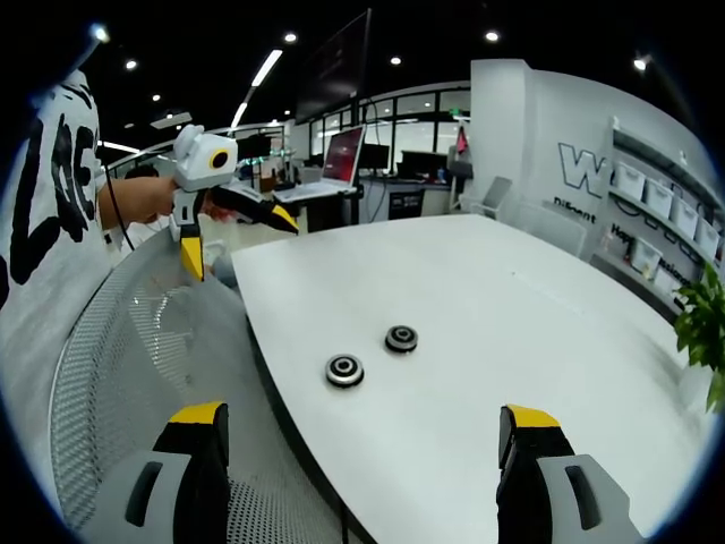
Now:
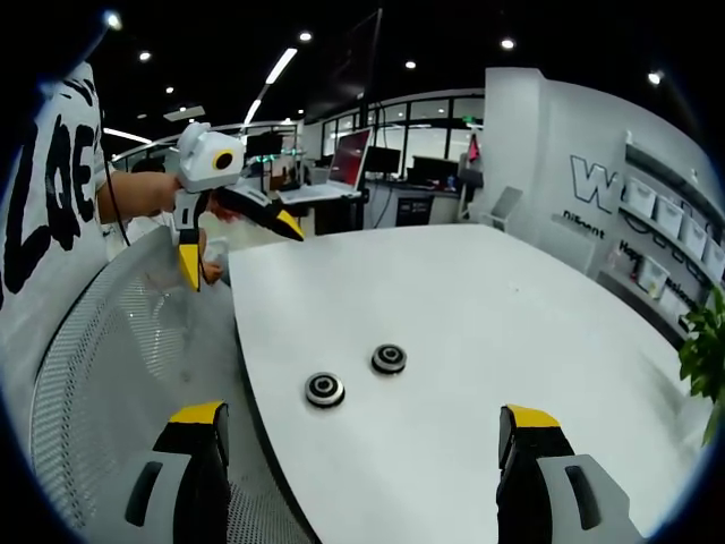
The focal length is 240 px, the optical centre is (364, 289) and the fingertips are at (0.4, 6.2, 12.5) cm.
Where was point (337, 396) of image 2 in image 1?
[356, 376]
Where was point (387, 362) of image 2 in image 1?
[400, 341]
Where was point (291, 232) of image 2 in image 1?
[289, 226]
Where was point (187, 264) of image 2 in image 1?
[190, 255]
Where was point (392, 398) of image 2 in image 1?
[407, 377]
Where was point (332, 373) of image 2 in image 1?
[351, 354]
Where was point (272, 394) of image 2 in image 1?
[292, 379]
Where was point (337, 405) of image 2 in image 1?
[357, 384]
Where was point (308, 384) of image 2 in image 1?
[328, 366]
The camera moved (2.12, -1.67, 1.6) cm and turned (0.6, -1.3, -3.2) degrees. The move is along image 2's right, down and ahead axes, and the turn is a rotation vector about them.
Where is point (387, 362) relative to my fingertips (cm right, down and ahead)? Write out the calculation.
Same point in image 1: (400, 341)
Lens distortion: small
Corrected for the turn = (400, 341) rotated by (-0.6, 1.3, 3.2) degrees = (403, 346)
Shift in x = 403 - 387 = 16 px
Pixels from centre = 403 - 364 = 39 px
Depth = (focal length * move right - pixels from centre * move ahead) / shift = (240 * 2.12 - 39 * 1.6) / 16 = (508.8 - 62.4) / 16 = 446.4 / 16 = 27.9 cm
Right of the camera: about 2.8 cm
Down from the camera: about 8.8 cm
Offset = (right, down, depth) - fingertips = (2.8, 8.8, 27.9) - (0.4, 6.2, 12.5) = (2.4, 2.6, 15.4) cm
Between the fingers? no
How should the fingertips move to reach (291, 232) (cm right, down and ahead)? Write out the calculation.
Same point in image 1: (289, 226)
Lens distortion: small
Corrected for the turn = (289, 226) rotated by (-0.6, 1.3, 3.2) degrees = (299, 225)
Shift in x = 299 - 291 = 8 px, too small to triangulate
Depth: about 29.2 cm
Right of the camera: about -9.3 cm
Down from the camera: about -7.2 cm
Offset = (right, down, depth) - fingertips = (-9.3, -7.2, 29.2) - (0.4, 6.2, 12.5) = (-9.7, -13.4, 16.7) cm
Between the fingers? no
